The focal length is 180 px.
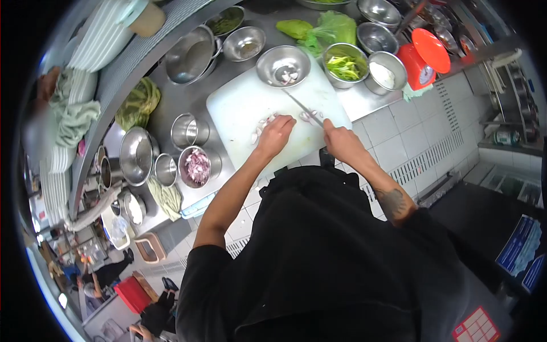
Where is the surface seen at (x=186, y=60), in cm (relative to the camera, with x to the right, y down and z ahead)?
(-39.3, -44.8, 49.7)

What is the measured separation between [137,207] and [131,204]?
0.067 meters

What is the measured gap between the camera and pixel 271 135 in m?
0.429

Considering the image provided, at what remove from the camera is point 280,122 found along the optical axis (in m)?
0.438

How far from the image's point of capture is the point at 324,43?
18.57 inches

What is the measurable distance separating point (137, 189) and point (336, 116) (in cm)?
98.0

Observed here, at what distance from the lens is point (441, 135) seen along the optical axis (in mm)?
1204

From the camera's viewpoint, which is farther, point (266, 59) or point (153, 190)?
point (153, 190)

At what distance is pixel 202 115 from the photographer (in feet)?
1.865

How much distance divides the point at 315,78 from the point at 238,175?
38.0 cm

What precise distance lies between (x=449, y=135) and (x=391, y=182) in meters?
1.721

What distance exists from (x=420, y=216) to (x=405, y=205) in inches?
2.07

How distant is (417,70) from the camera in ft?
1.503

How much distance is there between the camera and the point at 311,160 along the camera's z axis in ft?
4.526

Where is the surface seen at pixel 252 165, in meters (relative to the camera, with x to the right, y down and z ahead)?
(-0.087, -0.026, 0.438)

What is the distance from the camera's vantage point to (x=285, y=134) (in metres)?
0.452

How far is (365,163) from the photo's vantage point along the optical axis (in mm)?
368

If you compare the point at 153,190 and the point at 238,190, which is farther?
the point at 153,190

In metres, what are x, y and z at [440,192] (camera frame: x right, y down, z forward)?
(1.399, 0.158, 1.151)

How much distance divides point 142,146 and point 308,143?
2.259ft
